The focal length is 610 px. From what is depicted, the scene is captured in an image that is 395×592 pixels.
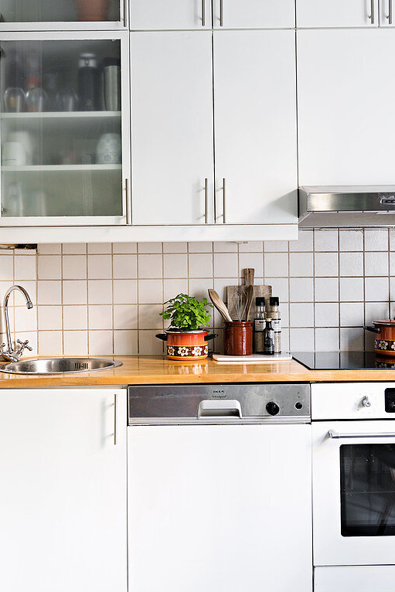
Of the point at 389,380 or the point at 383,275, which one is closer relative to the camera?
the point at 389,380

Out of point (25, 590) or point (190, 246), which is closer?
point (25, 590)

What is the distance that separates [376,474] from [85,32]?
1878 millimetres

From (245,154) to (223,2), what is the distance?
1.83 feet

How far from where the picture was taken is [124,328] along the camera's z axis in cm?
261

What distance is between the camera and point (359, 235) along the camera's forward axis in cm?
262

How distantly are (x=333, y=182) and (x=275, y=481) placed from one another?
42.4 inches

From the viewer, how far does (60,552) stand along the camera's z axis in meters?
2.07

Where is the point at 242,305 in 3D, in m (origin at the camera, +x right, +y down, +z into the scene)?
(0.19, 0.04, 2.60)

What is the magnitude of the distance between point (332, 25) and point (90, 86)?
914 mm

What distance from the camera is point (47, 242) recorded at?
7.36ft

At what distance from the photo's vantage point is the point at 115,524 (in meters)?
2.07

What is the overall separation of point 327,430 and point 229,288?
0.77 meters

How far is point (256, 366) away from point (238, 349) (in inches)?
9.0

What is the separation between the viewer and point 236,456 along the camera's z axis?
2.08 metres

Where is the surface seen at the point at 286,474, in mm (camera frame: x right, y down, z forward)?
(297, 598, 2082)

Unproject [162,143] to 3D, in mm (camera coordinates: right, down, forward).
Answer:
(-128, -560, 2219)

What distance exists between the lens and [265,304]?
2574 millimetres

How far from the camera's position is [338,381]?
2.09 meters

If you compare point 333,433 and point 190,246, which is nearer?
point 333,433

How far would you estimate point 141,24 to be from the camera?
7.18 feet
